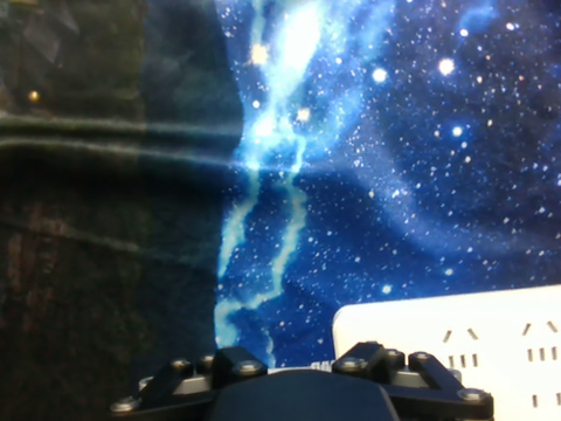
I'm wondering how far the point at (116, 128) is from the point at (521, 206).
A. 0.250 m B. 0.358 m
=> A.
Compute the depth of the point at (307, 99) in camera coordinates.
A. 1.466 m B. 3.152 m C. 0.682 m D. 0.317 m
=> D.
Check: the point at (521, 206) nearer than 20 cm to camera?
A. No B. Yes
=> A.
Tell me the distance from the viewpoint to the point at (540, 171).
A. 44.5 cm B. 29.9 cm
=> B.
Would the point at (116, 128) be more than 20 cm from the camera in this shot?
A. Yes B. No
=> A.
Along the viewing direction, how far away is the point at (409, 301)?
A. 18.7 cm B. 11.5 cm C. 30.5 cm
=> C.
